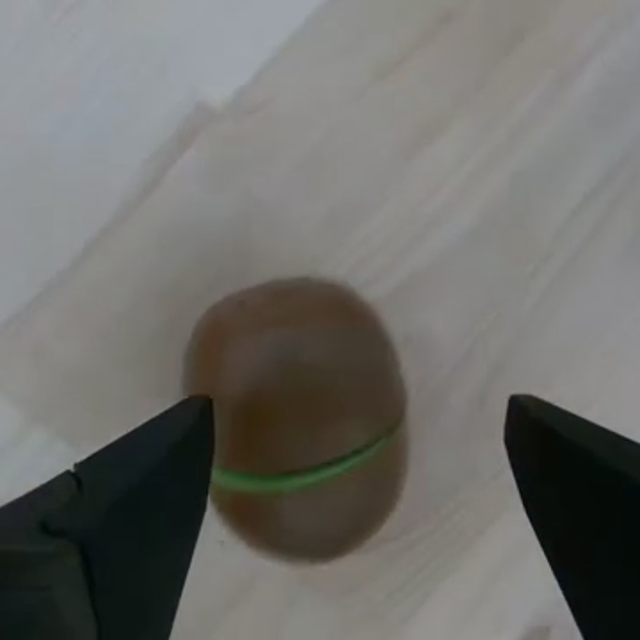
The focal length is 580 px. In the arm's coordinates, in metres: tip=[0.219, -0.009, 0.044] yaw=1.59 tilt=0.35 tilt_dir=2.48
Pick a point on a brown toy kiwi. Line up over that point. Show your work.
Brown toy kiwi: at (292, 356)
Going straight down, the gripper lands at: (350, 413)
Offset right in the picture ≈ -0.012 m
Offset up in the picture ≈ 0.012 m
Picture right, in the arm's axes = (cos(yaw), sin(yaw)) = (cos(1.59), sin(1.59)) = (-0.019, 1.000)
Picture up, in the arm's axes = (-sin(yaw), cos(yaw)) = (-1.000, -0.019)
Move = offset right × picture right + offset up × picture up = -0.012 × (-0.019, 1.000) + 0.012 × (-1.000, -0.019) = (-0.012, -0.012) m
Target = tip + move = (0.219, -0.009) + (-0.012, -0.012) = (0.207, -0.021) m
Length of the move = √((-0.012)² + (-0.012)²) = 0.017 m
Lined up before the move (within 0.02 m)? 0.017 < 0.02, so yes
